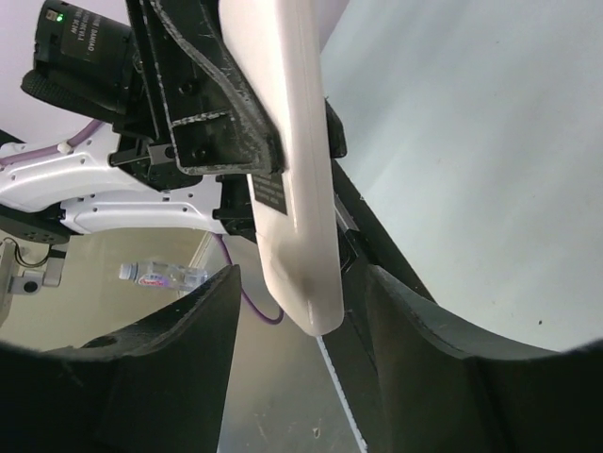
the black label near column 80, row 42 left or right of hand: Left.
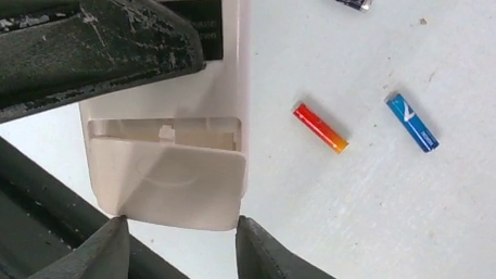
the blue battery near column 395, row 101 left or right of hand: Right.
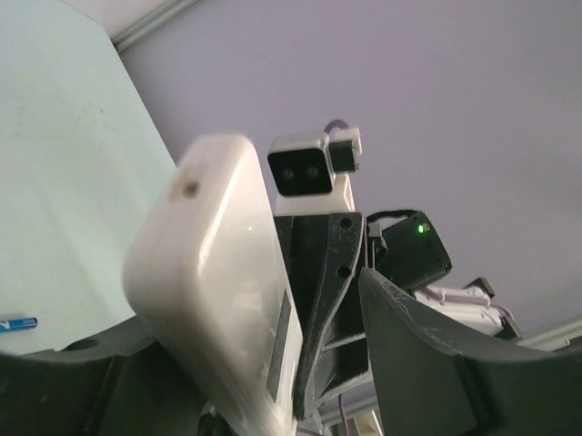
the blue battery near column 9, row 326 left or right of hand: Left.
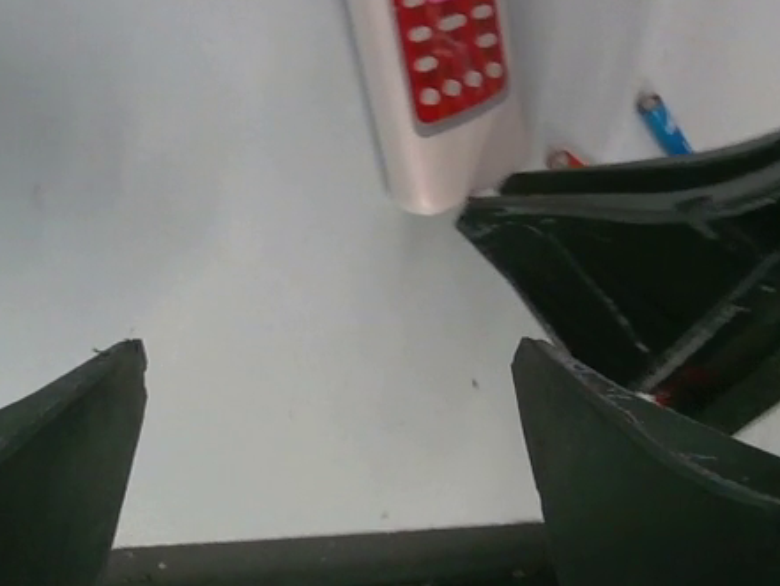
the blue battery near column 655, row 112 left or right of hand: Right.
